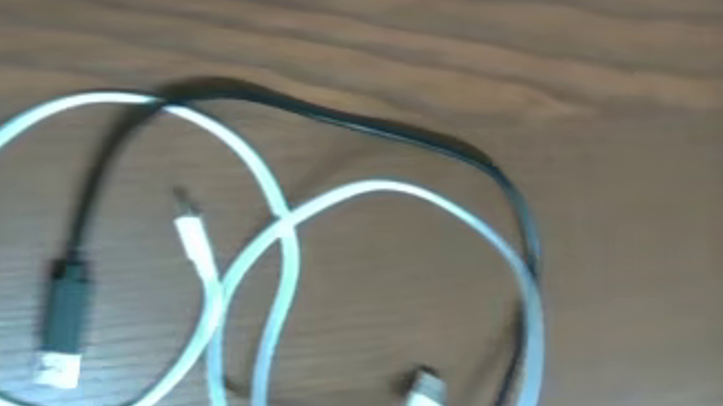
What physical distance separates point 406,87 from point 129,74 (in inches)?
4.63

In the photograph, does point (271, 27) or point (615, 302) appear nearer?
point (271, 27)

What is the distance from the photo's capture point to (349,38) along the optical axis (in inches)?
11.75

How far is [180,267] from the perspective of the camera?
26.9cm

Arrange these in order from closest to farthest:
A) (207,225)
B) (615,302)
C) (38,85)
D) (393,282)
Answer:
1. (38,85)
2. (207,225)
3. (393,282)
4. (615,302)

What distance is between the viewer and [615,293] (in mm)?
376

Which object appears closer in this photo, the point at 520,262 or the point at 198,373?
the point at 198,373

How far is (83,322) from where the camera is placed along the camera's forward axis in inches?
9.79

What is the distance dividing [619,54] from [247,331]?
228 millimetres

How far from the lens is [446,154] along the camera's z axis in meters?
0.322

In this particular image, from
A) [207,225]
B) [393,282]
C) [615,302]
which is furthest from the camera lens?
[615,302]

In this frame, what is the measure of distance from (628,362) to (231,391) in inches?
8.37

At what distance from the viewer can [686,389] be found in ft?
1.326

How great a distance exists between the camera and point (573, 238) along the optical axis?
0.361 metres

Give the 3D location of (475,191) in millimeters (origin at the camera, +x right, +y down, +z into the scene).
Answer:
(50, -5, 332)

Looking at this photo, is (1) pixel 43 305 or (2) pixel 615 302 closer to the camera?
(1) pixel 43 305

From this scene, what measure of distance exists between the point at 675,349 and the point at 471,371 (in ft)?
0.428

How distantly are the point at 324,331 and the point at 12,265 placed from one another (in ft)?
0.414

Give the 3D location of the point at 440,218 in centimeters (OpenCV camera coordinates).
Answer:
(3.3, 0.7, 32.4)

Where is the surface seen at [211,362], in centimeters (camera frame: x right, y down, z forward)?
(-5.9, 6.3, 27.7)

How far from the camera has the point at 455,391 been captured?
1.093 ft

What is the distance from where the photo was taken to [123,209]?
258 millimetres

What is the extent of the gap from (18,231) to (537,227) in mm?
230
